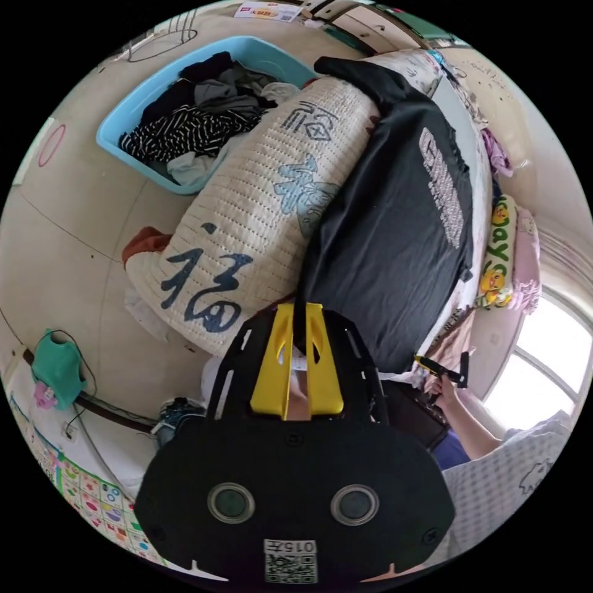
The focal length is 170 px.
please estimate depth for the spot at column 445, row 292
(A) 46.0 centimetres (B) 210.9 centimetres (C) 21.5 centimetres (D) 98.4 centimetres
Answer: (A)
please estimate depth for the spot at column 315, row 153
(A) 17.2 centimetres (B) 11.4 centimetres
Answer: (A)
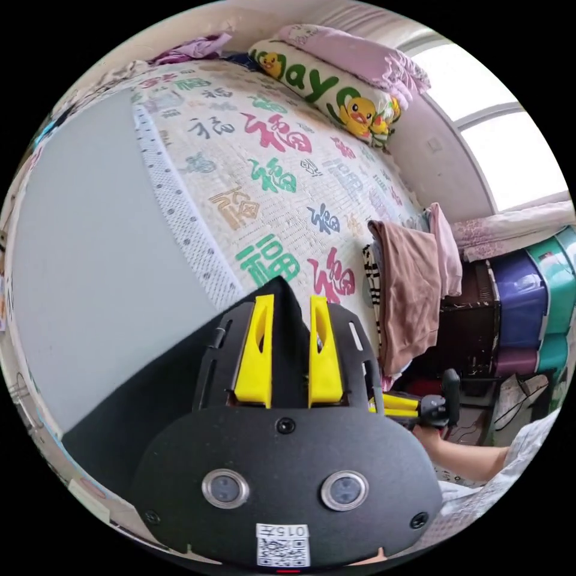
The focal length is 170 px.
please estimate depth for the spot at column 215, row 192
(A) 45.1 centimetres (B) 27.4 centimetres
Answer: (B)
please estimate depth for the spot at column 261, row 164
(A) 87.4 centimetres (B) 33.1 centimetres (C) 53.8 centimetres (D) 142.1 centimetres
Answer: (B)
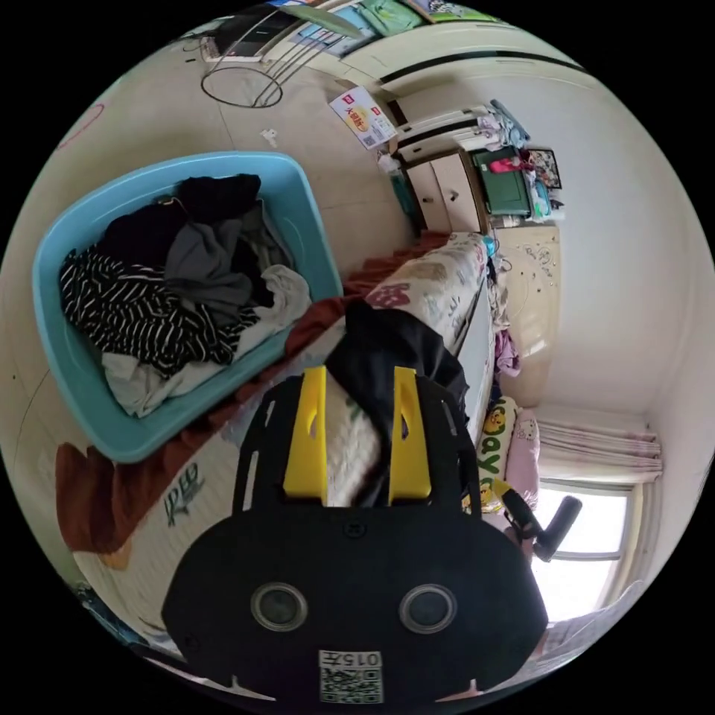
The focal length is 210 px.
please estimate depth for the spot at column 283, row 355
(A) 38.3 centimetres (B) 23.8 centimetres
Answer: (A)
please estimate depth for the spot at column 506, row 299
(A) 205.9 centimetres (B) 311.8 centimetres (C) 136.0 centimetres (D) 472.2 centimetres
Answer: (C)
